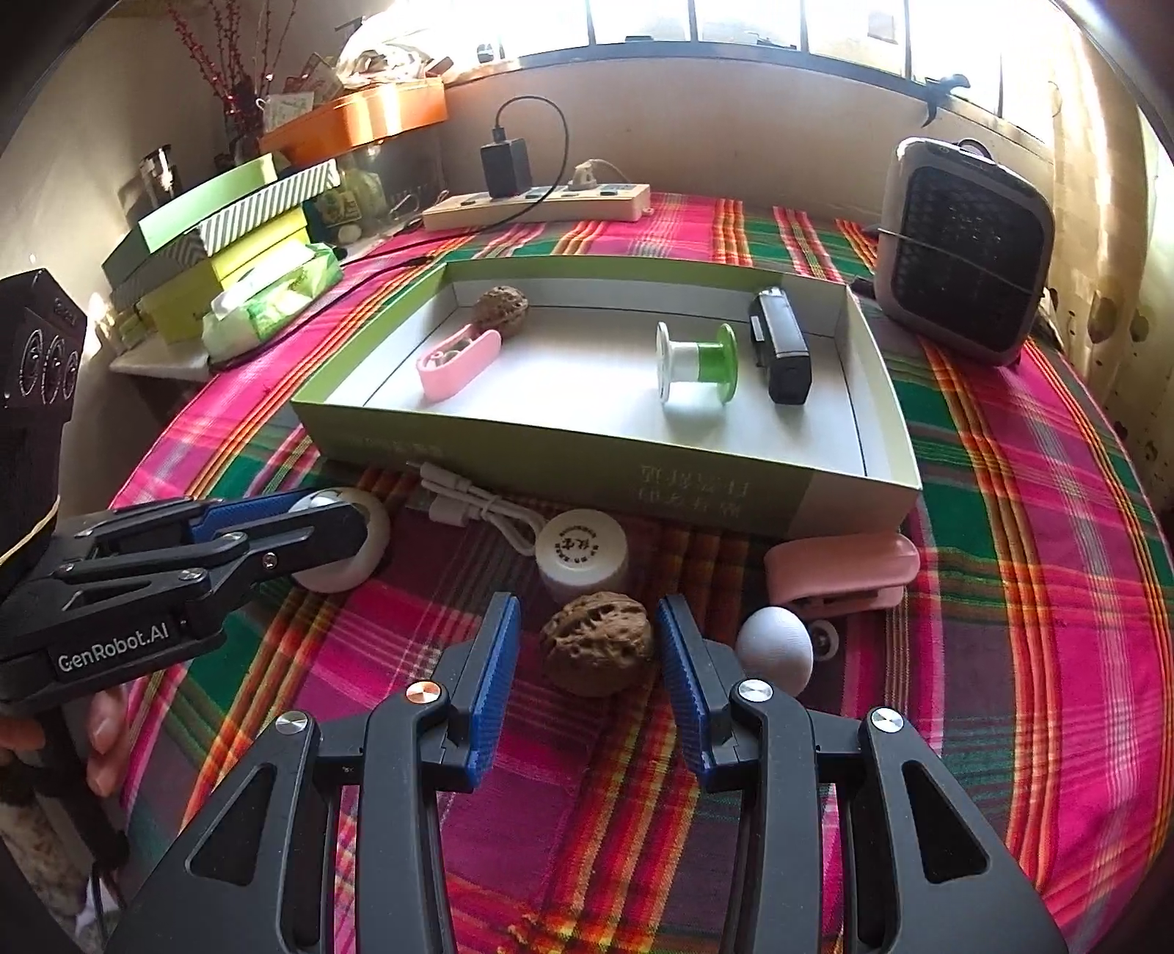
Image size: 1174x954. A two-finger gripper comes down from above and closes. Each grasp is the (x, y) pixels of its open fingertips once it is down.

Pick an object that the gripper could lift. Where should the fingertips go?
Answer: [[630, 383], [758, 397]]

